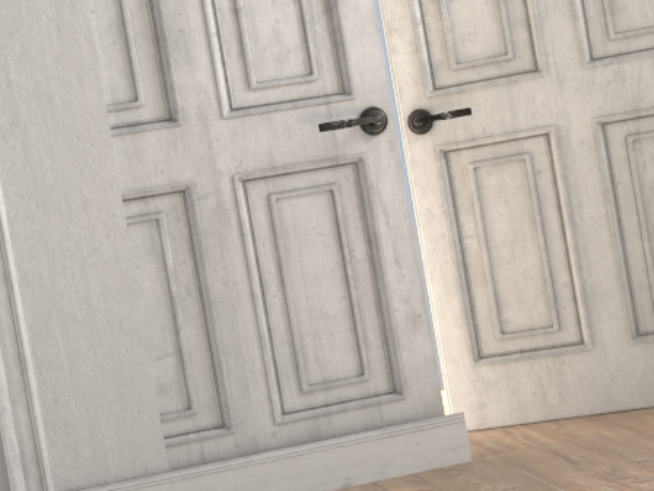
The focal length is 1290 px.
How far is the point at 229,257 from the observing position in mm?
3564

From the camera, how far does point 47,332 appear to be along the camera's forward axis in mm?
3459

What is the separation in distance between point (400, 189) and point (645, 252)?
83 centimetres

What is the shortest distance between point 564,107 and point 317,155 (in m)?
0.84

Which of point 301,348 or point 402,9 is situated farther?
point 402,9

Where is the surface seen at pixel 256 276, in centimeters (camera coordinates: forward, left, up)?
(359, 20, -9)

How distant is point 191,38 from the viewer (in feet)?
11.6

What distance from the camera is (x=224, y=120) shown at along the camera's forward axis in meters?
3.56

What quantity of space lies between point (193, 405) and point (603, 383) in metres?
1.29

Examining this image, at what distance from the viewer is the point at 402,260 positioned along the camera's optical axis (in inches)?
144

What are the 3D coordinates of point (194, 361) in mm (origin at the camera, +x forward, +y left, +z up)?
(3566, 362, -318)

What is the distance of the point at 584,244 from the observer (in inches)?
156

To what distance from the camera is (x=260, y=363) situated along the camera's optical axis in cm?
358

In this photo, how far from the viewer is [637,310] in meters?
3.96

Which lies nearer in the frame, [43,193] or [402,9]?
[43,193]

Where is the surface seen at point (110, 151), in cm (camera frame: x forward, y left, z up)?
(349, 58, 25)

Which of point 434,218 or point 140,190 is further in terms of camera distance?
point 434,218

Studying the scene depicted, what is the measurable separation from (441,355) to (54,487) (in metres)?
1.30

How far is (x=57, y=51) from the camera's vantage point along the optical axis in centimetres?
347

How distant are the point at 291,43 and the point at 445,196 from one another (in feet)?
2.48

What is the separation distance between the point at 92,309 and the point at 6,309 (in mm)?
223
